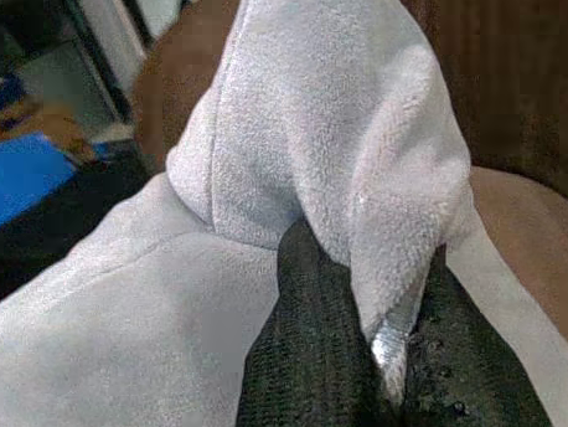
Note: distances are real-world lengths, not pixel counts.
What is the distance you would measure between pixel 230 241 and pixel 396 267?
0.05 m

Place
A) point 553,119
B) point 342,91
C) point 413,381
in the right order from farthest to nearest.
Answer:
1. point 553,119
2. point 342,91
3. point 413,381

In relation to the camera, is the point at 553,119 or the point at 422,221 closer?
the point at 422,221

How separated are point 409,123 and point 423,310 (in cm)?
3.6

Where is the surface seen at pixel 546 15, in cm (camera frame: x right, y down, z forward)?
(32.2, -24.3, 59.2)

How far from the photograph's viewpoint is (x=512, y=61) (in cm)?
64.1

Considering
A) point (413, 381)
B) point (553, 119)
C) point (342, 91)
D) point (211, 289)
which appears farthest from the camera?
point (553, 119)

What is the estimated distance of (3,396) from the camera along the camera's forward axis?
95 millimetres

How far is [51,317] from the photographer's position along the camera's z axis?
106 millimetres

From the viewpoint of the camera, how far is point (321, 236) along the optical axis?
0.263ft

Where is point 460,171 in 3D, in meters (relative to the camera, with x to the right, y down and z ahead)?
(0.030, -0.007, 0.085)

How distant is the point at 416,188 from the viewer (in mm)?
76

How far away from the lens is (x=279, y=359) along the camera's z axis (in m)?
0.06

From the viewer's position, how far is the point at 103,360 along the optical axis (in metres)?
0.10

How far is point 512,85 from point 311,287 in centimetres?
68.1

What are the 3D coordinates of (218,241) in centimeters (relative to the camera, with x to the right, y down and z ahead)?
(-1.5, 0.6, 11.5)

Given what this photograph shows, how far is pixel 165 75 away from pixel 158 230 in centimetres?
75.0

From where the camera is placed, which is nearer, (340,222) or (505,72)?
(340,222)

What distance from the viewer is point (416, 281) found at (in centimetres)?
6.7

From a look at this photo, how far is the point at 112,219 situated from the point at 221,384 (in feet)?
0.17

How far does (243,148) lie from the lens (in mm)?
100

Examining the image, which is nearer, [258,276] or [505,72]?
[258,276]
